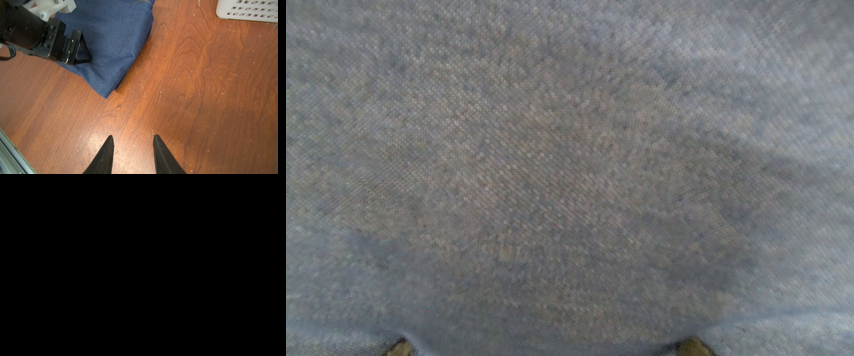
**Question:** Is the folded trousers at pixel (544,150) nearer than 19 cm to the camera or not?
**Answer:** yes

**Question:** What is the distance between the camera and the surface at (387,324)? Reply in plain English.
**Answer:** Seen from the camera, the surface at (387,324) lies at a depth of 8.3 cm.

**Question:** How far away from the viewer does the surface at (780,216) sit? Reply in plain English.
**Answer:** Looking through the camera, the surface at (780,216) is about 8.8 cm away.

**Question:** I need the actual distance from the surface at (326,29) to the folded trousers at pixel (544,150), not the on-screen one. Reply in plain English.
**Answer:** The Euclidean distance from the surface at (326,29) to the folded trousers at pixel (544,150) measures 5.9 cm.

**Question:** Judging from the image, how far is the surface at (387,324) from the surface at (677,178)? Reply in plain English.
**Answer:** The distance of the surface at (387,324) from the surface at (677,178) is about 10.1 cm.

